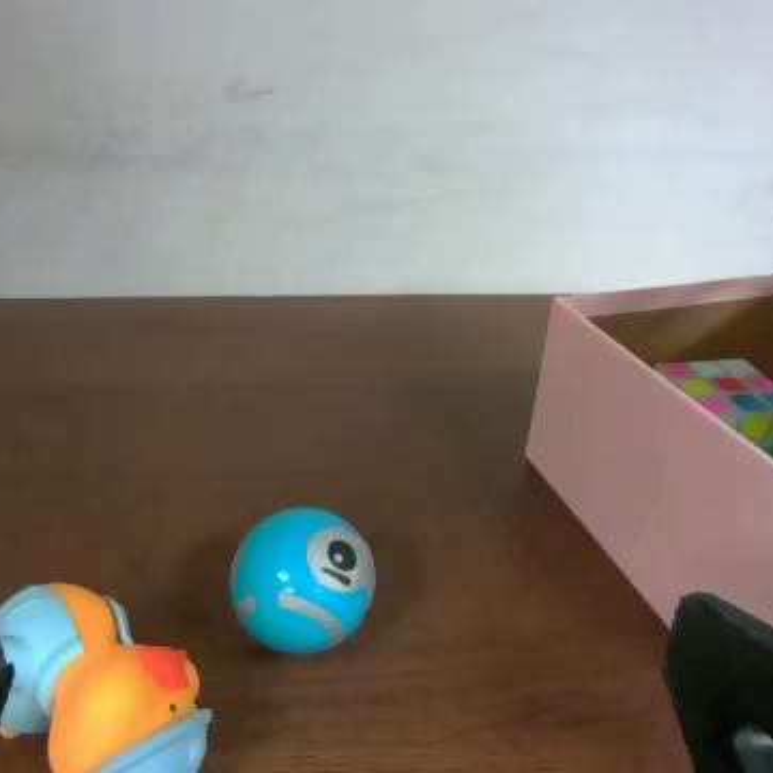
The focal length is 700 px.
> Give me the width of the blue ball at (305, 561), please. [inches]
That'd be about 2.2 inches.
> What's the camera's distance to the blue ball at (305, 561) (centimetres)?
26.2 centimetres, roughly.
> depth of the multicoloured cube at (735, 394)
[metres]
That's 0.365 metres.
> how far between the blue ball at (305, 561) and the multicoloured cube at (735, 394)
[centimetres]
Somewhere around 25.2 centimetres.
